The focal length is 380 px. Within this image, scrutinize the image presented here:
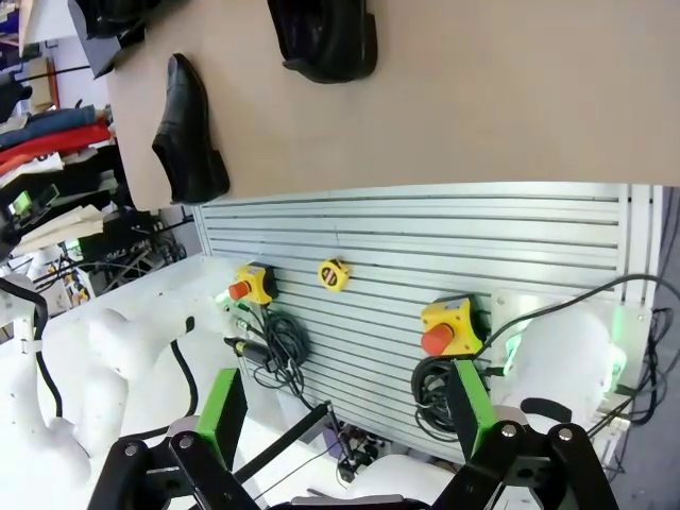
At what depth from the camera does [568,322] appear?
444 millimetres

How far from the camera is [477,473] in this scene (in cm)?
8.0

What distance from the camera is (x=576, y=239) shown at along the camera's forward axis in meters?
0.438

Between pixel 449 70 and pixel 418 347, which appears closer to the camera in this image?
pixel 449 70

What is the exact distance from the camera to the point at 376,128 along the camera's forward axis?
419mm

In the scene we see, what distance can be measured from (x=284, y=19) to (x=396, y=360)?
2.024ft

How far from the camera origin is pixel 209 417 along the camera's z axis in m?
0.108

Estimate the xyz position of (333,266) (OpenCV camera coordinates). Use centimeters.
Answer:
(-1.2, 1.0, 72.1)

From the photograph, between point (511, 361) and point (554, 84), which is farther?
point (511, 361)

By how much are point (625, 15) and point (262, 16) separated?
0.444 metres

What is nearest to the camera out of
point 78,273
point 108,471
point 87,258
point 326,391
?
point 108,471

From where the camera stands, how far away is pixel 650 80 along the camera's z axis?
22.0 cm

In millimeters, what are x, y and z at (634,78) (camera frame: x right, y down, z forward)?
(249, -154, 229)

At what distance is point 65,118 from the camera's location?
1.375m

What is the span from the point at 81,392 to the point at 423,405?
1.685m

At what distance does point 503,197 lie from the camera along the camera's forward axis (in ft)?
1.600

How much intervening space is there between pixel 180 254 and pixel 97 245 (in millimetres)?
856

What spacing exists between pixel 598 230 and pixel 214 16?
64.4 centimetres

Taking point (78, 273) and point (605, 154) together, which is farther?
point (78, 273)

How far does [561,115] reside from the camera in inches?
11.35

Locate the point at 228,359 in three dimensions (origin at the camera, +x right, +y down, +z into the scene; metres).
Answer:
(-0.657, 0.586, 2.177)

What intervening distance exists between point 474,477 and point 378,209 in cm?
56.9

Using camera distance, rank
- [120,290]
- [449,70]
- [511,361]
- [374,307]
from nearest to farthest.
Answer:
[449,70] → [511,361] → [374,307] → [120,290]
